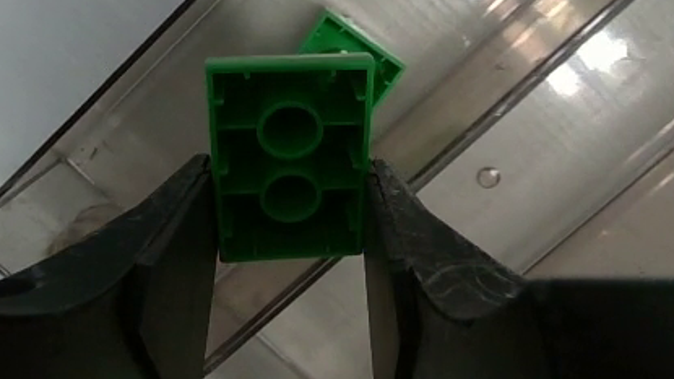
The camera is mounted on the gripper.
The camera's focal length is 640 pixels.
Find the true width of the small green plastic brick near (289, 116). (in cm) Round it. Close to 3 centimeters.
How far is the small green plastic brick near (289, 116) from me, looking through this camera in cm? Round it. I'd say 13 centimeters.
